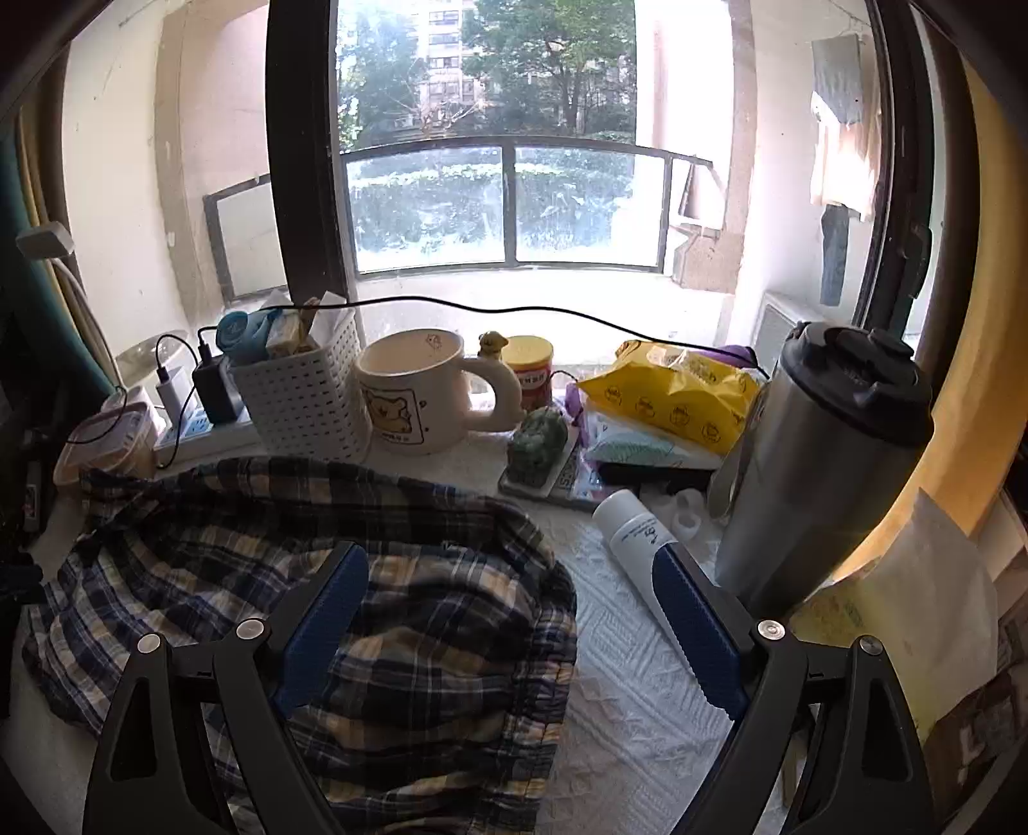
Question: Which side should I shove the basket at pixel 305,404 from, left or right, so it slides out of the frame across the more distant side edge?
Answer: left

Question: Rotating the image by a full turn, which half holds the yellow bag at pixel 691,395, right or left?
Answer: right

